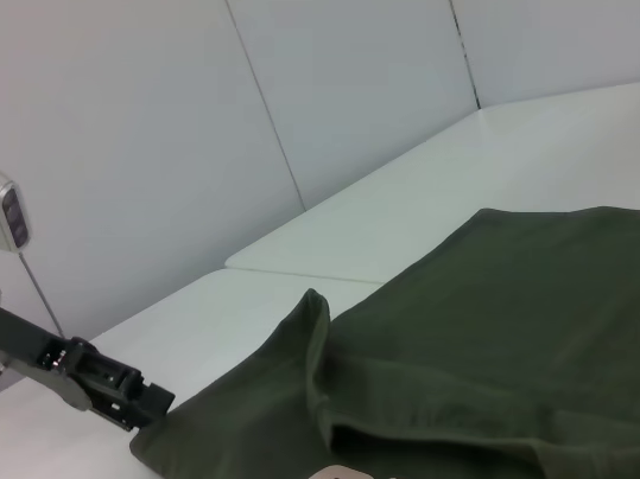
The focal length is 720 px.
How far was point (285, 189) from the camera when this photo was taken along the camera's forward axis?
106.8cm

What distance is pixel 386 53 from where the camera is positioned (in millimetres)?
1163

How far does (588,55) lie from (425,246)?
0.519m

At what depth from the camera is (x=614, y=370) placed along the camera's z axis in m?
0.432

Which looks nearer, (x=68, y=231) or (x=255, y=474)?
(x=255, y=474)

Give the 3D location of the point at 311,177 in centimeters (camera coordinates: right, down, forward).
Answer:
(-1.3, -9.5, 109.7)

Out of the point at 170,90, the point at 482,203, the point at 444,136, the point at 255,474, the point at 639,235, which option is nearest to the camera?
the point at 255,474

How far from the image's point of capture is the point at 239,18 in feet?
3.301

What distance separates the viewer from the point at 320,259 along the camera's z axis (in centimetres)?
82.9

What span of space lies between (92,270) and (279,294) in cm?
27.8

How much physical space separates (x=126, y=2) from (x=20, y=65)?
15.7cm

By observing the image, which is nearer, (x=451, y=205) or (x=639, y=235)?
(x=639, y=235)

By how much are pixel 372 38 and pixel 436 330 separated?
70.4 centimetres

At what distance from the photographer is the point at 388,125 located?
1.178m

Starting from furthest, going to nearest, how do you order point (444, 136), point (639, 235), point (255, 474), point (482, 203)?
point (444, 136) > point (482, 203) > point (639, 235) > point (255, 474)

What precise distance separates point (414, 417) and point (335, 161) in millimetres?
705

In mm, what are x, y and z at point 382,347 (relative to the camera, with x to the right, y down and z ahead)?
(49, 85, 561)

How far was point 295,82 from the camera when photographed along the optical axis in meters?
1.066

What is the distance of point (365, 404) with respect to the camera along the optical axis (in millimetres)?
492

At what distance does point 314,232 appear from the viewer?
3.098 ft

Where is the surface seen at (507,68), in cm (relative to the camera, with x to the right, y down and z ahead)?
(31.0, -28.3, 119.3)

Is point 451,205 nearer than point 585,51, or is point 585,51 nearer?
point 451,205

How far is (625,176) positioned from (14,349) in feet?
1.914
